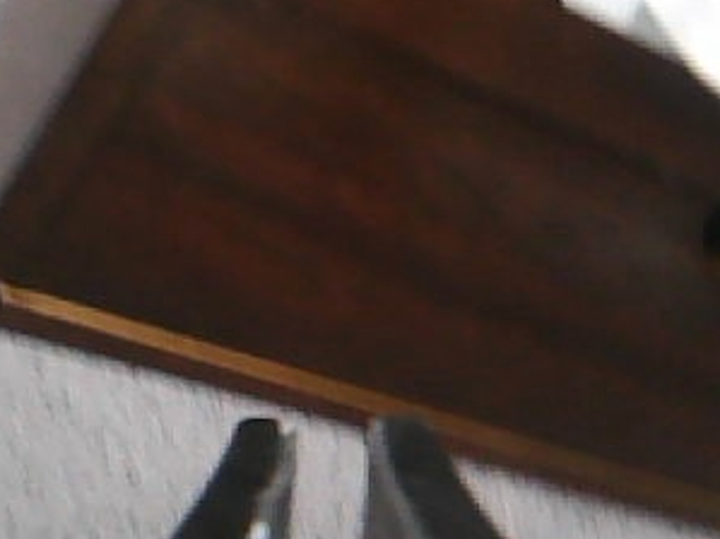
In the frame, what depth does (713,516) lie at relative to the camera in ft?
1.250

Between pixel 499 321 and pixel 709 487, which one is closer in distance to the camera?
pixel 499 321

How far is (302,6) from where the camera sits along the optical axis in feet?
0.718

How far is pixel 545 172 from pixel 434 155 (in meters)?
0.027

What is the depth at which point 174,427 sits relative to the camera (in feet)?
0.967

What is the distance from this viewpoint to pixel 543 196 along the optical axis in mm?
266

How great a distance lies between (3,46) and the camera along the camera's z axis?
0.322m

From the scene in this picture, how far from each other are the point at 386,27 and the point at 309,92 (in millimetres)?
21

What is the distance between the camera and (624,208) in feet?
0.898

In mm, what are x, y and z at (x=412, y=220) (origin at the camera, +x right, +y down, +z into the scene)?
(12, -11, 265)

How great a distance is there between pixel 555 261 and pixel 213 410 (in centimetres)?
9.4

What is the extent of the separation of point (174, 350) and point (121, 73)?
0.291ft

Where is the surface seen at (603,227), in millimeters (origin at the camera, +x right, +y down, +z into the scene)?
(57, -10, 277)

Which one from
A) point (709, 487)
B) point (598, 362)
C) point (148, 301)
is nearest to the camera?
point (148, 301)

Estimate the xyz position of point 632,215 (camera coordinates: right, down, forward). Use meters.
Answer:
(0.063, -0.013, 0.276)

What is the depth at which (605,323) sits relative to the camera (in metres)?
0.303

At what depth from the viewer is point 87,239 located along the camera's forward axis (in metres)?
0.256

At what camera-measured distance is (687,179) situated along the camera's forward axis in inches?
10.62

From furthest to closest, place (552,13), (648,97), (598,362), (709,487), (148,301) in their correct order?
(709,487) → (598,362) → (148,301) → (648,97) → (552,13)

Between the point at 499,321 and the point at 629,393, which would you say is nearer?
the point at 499,321

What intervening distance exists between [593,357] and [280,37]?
5.33 inches

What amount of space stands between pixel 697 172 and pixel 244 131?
0.343 feet

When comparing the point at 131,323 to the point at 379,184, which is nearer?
the point at 379,184
